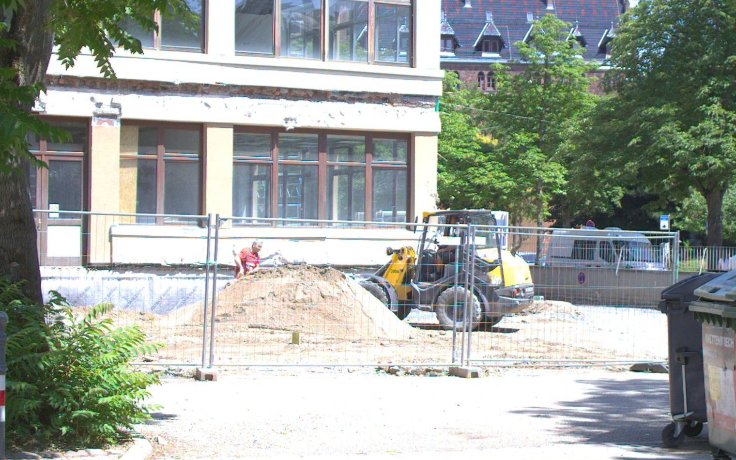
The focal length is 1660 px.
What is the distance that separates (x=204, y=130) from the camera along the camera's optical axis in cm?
4282

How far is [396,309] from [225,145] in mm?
10746

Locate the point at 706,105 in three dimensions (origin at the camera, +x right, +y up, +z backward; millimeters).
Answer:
(11319, 4145, -55314)

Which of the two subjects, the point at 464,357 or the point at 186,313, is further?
the point at 186,313

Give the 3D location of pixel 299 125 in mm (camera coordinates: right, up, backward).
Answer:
(-1731, 2625, -41931)

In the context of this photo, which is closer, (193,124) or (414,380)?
(414,380)

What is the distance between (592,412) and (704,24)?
37.5 m

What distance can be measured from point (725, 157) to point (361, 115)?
45.2 ft

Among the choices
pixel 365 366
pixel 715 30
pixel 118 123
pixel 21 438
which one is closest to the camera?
pixel 21 438

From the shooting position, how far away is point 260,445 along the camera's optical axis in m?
13.4

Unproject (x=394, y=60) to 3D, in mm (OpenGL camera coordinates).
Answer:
(697, 4380, -43229)

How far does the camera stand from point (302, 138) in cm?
4450

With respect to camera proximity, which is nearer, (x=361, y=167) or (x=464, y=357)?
(x=464, y=357)

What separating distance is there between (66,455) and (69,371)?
647mm

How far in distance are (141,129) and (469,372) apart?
20.1 m

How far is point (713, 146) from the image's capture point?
4997 centimetres

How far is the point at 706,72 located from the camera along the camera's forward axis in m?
53.5

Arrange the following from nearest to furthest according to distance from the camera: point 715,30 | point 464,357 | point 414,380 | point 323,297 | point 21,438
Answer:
point 21,438
point 414,380
point 464,357
point 323,297
point 715,30

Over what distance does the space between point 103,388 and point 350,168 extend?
36846 millimetres

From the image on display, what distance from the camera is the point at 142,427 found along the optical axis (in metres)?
12.4

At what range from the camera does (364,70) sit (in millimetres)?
42535

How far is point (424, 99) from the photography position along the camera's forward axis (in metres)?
43.4

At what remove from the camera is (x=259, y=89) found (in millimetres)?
41479
